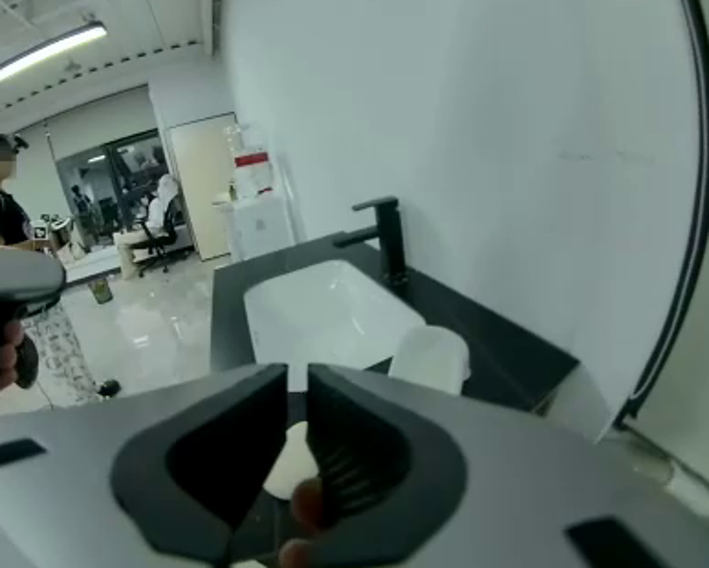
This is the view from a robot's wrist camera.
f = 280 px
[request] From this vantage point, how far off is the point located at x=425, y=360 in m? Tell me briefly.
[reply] The camera is 0.33 m from the point located at x=425, y=360.
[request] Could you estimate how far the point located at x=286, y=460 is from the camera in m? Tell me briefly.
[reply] Roughly 0.27 m.
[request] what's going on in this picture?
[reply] a gripper is reaching toward a white sink set in a dark counter, with people and office chairs in the room behind it.
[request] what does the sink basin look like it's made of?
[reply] it looks like glossy white ceramic.
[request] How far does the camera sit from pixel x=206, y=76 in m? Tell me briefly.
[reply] Depth: 2.51 m.
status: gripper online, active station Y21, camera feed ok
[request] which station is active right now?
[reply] station Y21
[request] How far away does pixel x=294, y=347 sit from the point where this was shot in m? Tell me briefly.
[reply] It's roughly 0.66 m from the lens.
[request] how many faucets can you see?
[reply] there's just one faucet.
